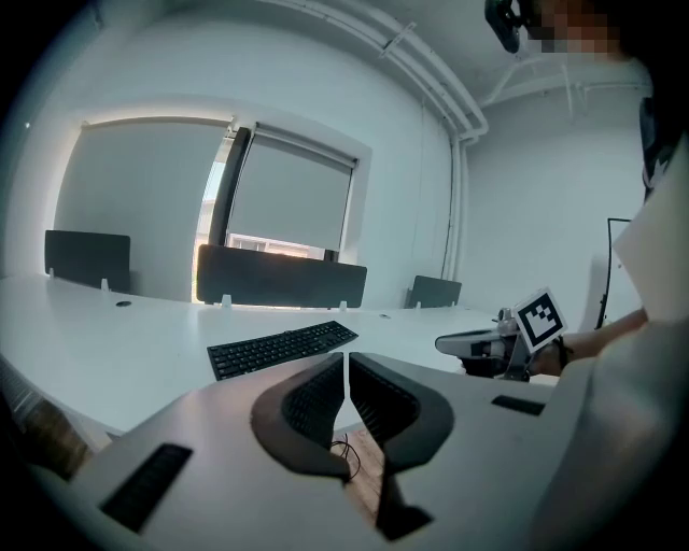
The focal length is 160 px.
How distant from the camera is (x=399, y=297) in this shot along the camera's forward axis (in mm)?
1186

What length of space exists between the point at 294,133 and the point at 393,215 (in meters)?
0.827

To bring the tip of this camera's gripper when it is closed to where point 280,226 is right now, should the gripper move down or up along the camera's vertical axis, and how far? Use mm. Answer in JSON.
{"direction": "up", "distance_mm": 334}

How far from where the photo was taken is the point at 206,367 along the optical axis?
253 millimetres

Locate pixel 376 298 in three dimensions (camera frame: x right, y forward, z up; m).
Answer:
(0.209, 1.051, -0.156)

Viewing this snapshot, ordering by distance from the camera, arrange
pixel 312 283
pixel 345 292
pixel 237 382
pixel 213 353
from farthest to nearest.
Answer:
pixel 345 292 > pixel 312 283 > pixel 213 353 > pixel 237 382

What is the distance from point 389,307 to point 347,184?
36.36 inches

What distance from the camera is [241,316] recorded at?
53.1cm

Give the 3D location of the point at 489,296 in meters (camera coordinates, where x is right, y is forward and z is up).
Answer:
(1.429, 1.286, -0.212)

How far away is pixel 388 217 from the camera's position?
1.015m

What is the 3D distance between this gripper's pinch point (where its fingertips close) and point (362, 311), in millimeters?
807

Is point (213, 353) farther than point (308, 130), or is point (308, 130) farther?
point (308, 130)

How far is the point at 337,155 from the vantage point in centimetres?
95.8

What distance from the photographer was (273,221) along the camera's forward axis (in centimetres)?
85.8

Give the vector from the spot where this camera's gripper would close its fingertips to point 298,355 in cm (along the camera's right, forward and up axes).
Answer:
(-12.1, 26.1, -14.7)

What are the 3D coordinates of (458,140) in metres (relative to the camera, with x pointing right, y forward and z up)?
(1.307, 1.317, 1.555)

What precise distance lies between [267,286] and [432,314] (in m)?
1.035

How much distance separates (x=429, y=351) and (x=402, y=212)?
0.923 metres

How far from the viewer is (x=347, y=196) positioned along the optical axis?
106.5 centimetres

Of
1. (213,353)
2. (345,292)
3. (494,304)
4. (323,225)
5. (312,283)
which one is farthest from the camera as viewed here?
(494,304)

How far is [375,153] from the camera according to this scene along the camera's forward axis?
0.896 m

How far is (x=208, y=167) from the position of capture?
23.35 inches

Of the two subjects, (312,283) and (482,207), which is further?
(482,207)

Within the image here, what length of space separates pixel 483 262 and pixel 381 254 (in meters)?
1.224

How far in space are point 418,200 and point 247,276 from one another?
1278 millimetres

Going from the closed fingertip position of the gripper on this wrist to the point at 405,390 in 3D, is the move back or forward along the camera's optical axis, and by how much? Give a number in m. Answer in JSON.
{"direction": "back", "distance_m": 0.050}
